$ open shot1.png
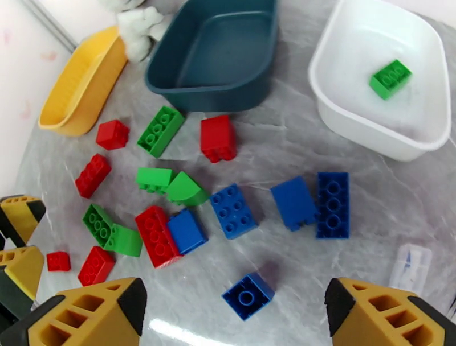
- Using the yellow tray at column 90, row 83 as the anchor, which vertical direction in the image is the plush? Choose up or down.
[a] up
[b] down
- [a]
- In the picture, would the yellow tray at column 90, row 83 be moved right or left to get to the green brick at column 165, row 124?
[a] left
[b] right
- [b]
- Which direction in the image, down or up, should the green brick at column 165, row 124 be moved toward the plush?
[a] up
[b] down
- [a]
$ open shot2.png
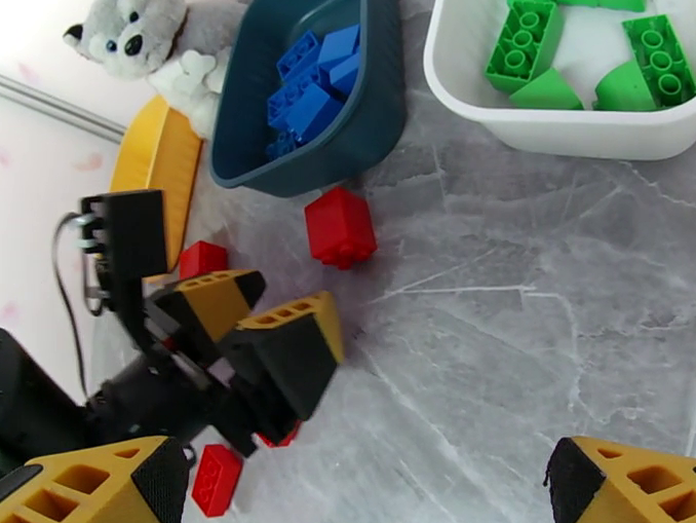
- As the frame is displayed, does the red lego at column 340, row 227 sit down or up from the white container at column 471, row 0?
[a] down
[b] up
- [a]
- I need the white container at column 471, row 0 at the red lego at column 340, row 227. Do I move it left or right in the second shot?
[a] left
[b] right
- [a]
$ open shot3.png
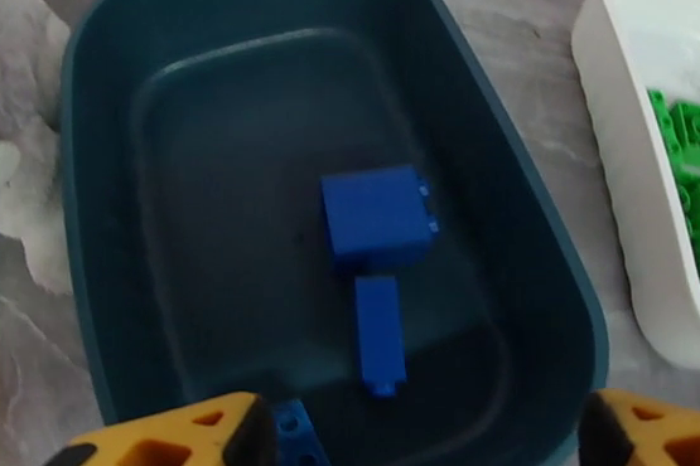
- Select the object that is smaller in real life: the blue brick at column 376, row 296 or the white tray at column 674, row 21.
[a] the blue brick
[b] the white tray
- [a]
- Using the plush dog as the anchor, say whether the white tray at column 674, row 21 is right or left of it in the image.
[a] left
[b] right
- [b]
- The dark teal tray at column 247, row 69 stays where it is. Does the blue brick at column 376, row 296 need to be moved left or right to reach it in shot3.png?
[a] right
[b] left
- [b]
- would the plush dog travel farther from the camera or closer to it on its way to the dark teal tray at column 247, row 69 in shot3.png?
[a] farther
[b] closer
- [a]
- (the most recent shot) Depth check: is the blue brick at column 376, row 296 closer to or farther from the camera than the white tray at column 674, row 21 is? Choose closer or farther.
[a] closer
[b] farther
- [a]
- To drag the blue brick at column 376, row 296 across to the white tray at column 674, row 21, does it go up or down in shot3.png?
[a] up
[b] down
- [a]
